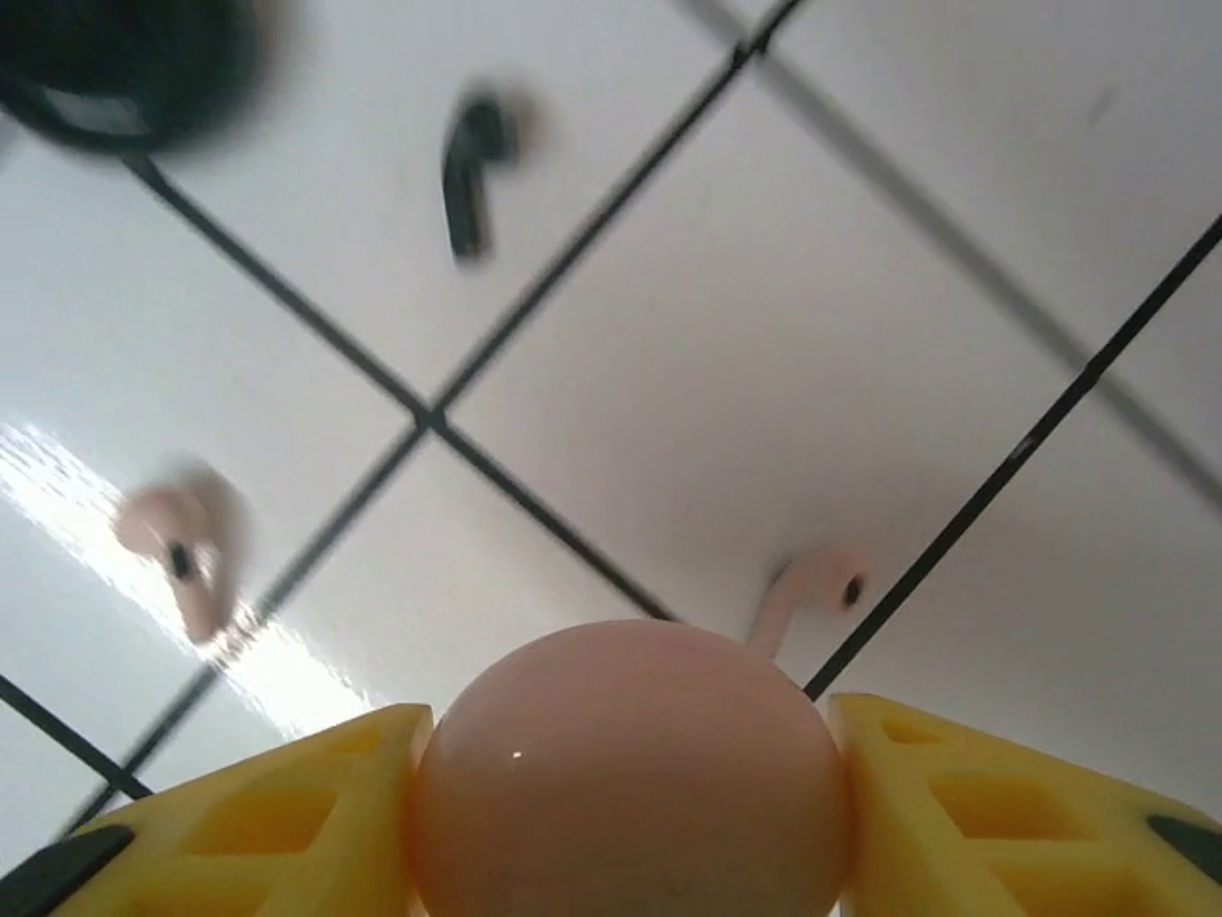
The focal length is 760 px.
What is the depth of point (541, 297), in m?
0.154
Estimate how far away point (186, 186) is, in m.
0.149
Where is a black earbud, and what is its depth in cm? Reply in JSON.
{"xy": [485, 138], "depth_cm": 14.5}
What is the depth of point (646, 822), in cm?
7.3
